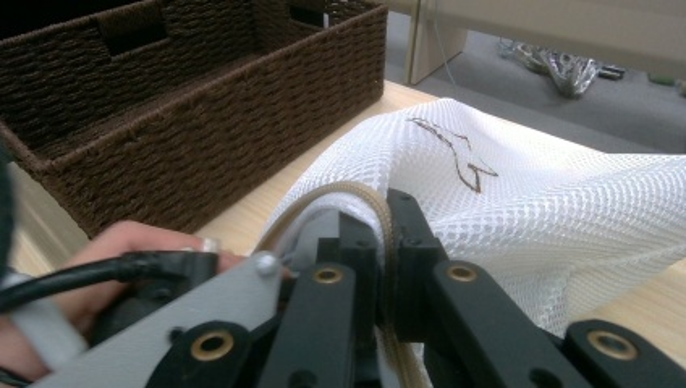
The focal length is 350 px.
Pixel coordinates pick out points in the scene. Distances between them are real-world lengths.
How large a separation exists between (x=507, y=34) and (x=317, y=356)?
1.636 meters

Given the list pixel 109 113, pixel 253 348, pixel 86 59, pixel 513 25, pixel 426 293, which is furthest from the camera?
pixel 513 25

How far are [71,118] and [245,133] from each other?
260mm

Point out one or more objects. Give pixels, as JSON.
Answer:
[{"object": "mesh bag", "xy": [516, 186]}]

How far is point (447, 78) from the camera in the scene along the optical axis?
1809 mm

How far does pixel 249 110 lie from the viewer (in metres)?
0.314

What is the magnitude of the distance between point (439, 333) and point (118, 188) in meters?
0.255

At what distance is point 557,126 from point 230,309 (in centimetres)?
175.0

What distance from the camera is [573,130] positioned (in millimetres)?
1501

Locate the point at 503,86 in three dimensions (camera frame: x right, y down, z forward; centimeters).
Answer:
(81.5, -54.6, 175.3)

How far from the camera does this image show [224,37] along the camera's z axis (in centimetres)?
52.8

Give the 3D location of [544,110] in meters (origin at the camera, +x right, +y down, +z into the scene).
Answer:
(0.930, -0.387, 1.600)

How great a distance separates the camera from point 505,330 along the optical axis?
0.056 m

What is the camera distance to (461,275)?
73 mm

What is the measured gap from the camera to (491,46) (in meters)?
2.072

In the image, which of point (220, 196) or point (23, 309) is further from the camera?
point (220, 196)

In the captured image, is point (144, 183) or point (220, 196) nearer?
point (144, 183)

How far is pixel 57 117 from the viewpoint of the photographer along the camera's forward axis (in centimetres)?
40.8
